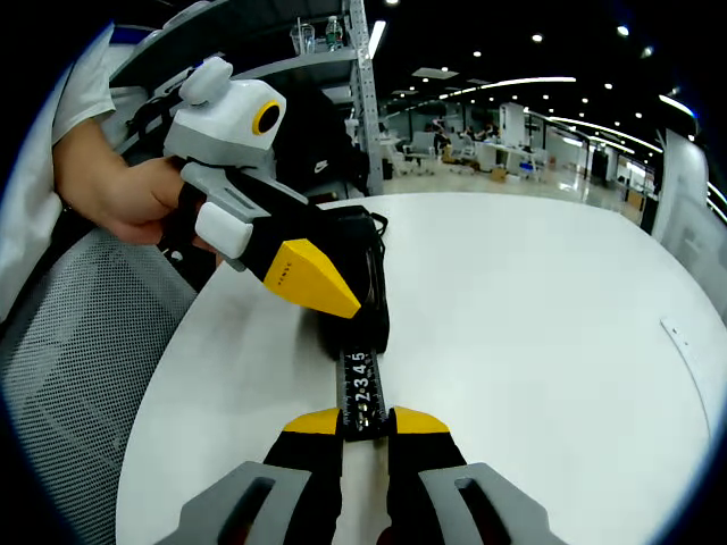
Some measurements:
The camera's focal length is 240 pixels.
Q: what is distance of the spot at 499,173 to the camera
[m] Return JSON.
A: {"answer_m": 3.494}
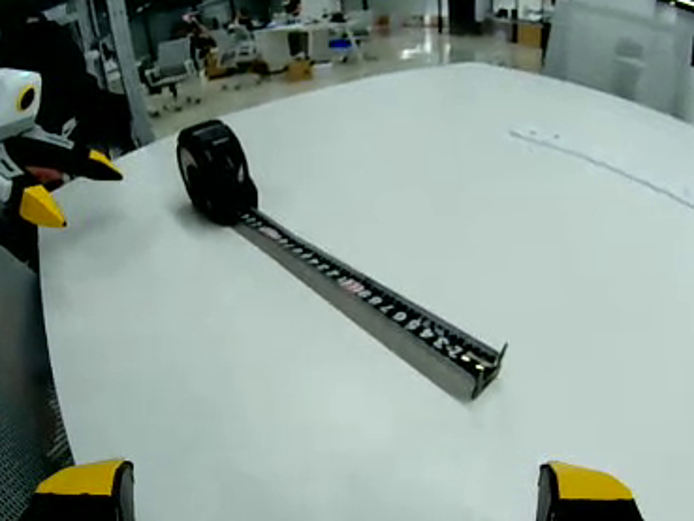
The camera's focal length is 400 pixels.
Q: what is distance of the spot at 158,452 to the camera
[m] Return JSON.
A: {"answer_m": 0.159}
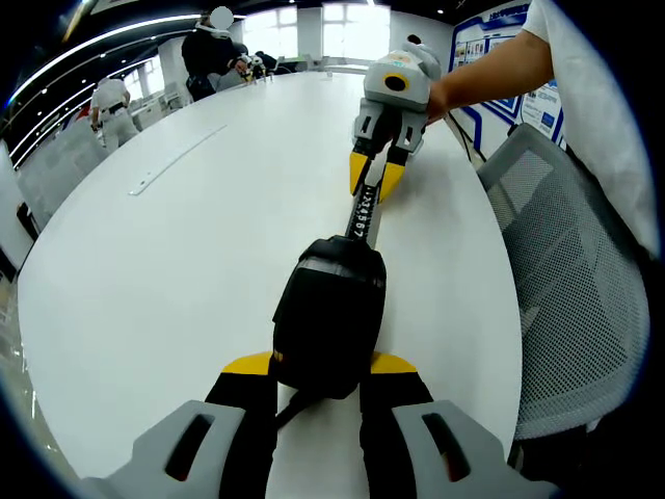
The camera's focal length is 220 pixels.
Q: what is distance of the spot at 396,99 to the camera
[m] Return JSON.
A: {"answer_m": 0.197}
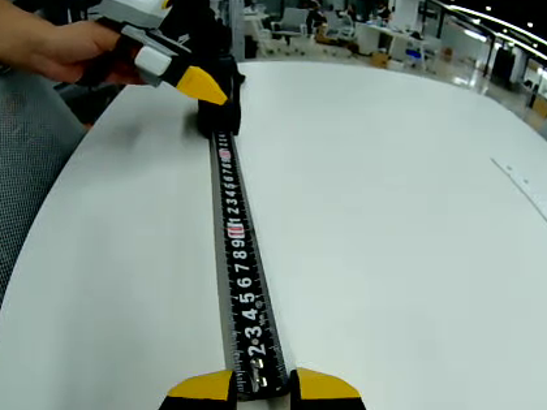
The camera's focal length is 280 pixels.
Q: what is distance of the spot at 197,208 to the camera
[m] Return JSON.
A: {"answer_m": 0.207}
